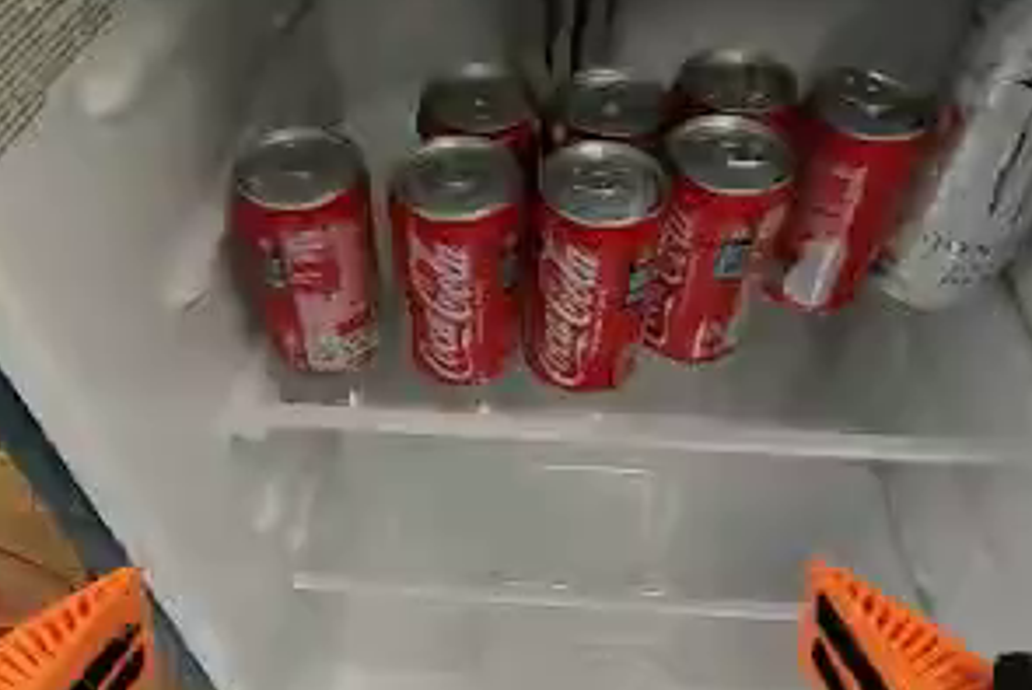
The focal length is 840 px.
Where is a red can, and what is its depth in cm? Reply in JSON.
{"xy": [299, 180], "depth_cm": 33.6}
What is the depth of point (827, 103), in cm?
36.9
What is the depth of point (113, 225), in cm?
27.9
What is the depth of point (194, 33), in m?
0.326
